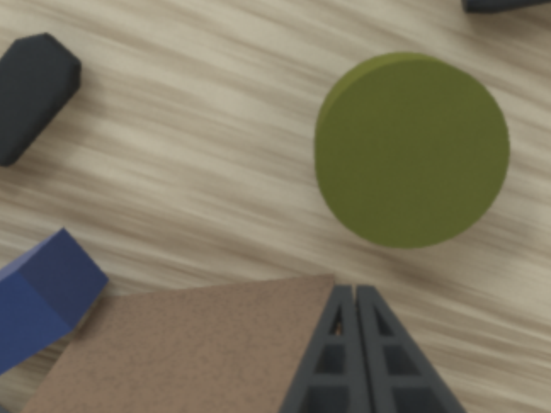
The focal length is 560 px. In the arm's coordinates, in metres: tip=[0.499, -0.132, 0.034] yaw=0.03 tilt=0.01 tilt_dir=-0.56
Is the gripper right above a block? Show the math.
Block: pixel (5, 318)
Going straight down, the gripper lands at: (343, 219)
Offset right in the picture ≈ -0.094 m
Offset up in the picture ≈ -0.019 m
Picture right, in the arm's axes = (cos(yaw), sin(yaw)) = (cos(0.03), sin(0.03)) = (1.000, 0.030)
Picture up, in the arm's axes = (-sin(yaw), cos(yaw)) = (-0.030, 1.000)
Move = offset right × picture right + offset up × picture up = -0.094 × (1.000, 0.030) + (-0.019) × (-0.030, 1.000) = (-0.093, -0.022) m
New position = tip + move = (0.499, -0.132) + (-0.093, -0.022) = (0.406, -0.154) m
Distance to move = √((-0.093)² + (-0.022)²) = 0.096 m
Lined up (within 0.02 m)? 0.096 ≥ 0.02, so no
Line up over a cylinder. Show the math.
Cylinder: pixel (410, 150)
Going straight down, the gripper lands at: (343, 219)
Offset right in the picture ≈ 0.015 m
Offset up in the picture ≈ 0.029 m
Picture right, in the arm's axes = (cos(yaw), sin(yaw)) = (cos(0.03), sin(0.03)) = (1.000, 0.030)
Picture up, in the arm's axes = (-sin(yaw), cos(yaw)) = (-0.030, 1.000)
Move = offset right × picture right + offset up × picture up = 0.015 × (1.000, 0.030) + 0.029 × (-0.030, 1.000) = (0.014, 0.029) m
New position = tip + move = (0.499, -0.132) + (0.014, 0.029) = (0.513, -0.103) m
Distance to move = √(0.014² + 0.029²) = 0.032 m
Lined up before moving (within 0.02 m)? 0.032 ≥ 0.02, so no
